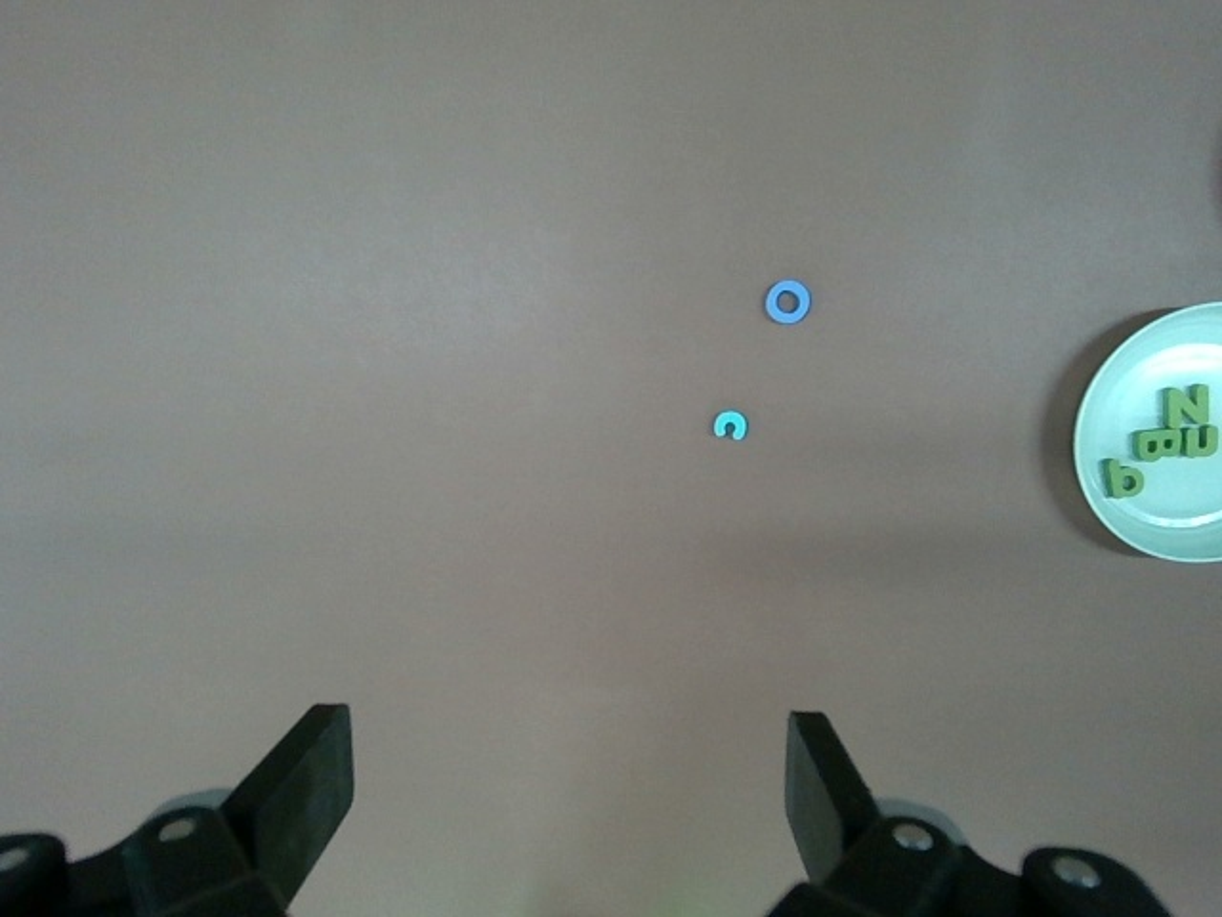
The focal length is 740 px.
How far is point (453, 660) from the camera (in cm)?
64.3
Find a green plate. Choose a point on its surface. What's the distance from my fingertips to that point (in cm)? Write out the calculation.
Where the fingertips would meet: pixel (570, 746), depth ≈ 16.4 cm
Green plate: pixel (1146, 522), depth ≈ 58.1 cm
Ahead = object depth - fingertip depth = 58.1 - 16.4 = 41.7 cm
Right of the fingertips ≈ 43.0 cm
Down from the fingertips ≈ -1.8 cm
Straight-line distance = √(ahead² + right² + down²) = √(41.7² + 43.0² + (-1.8)²) = 59.9 cm
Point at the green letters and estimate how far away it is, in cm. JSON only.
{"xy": [1169, 436], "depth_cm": 56.7}
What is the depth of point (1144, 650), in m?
0.61
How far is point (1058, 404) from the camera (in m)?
0.58
